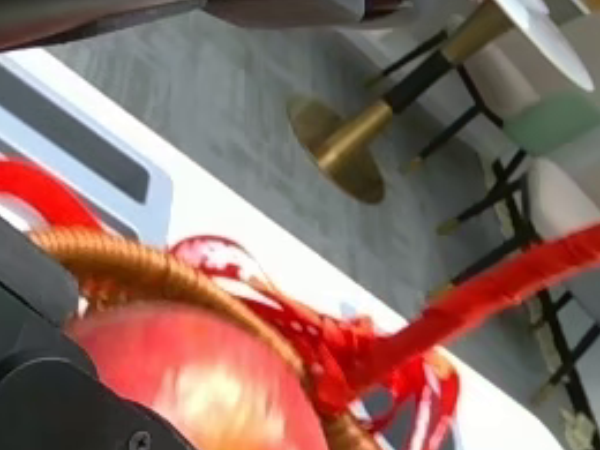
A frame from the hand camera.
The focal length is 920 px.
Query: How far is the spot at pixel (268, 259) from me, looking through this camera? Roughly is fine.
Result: 49cm
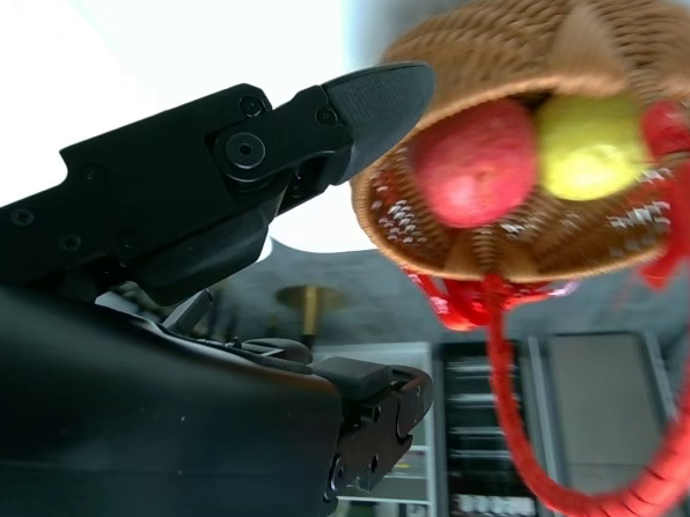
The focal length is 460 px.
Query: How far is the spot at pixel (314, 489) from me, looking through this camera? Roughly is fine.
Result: 8cm
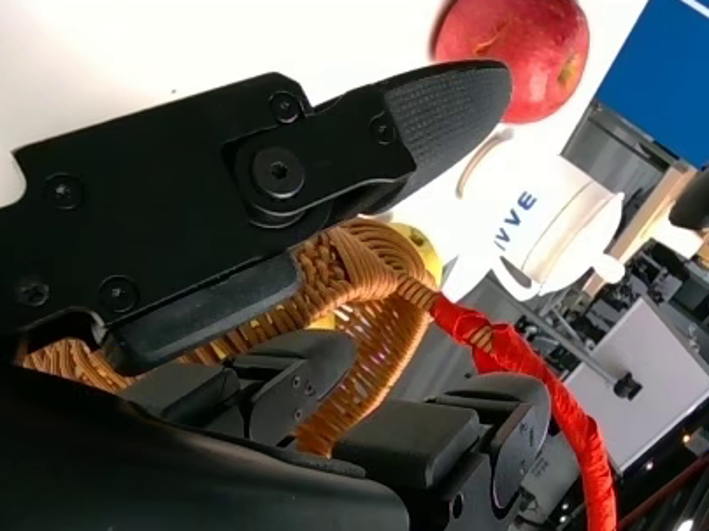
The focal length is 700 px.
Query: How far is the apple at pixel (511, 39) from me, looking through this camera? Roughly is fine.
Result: 34cm
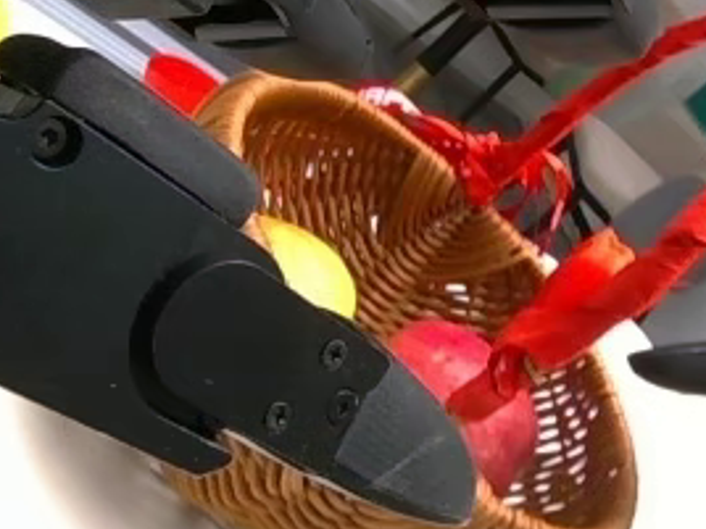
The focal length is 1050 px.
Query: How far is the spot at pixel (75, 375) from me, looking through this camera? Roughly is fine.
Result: 10cm
